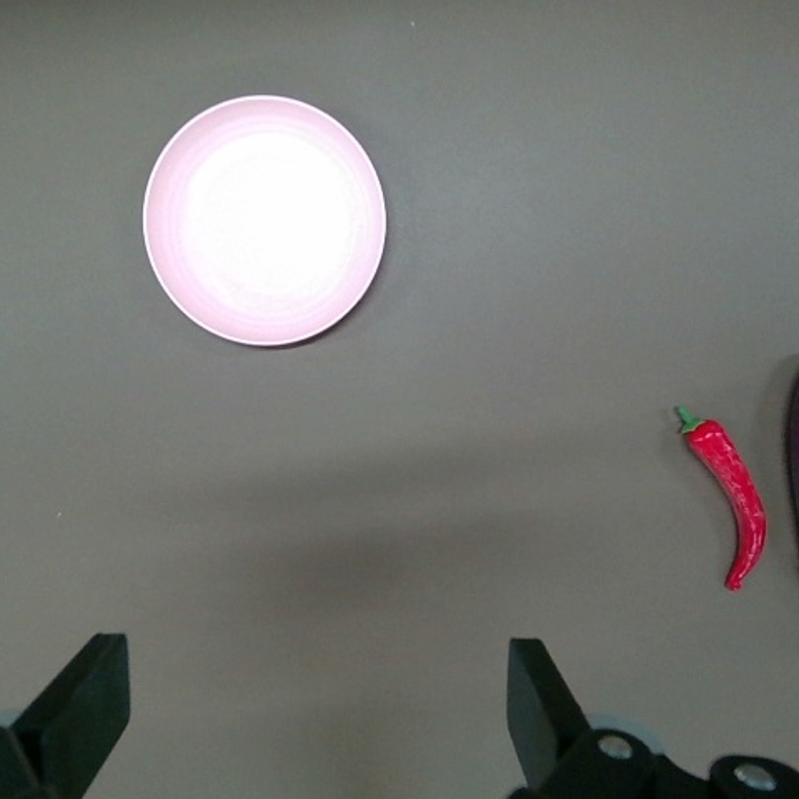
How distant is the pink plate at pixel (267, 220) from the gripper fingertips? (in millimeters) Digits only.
438
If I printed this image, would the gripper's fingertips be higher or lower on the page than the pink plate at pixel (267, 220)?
lower
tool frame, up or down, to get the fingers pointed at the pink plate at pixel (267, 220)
up
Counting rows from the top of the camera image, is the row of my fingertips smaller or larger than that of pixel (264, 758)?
smaller
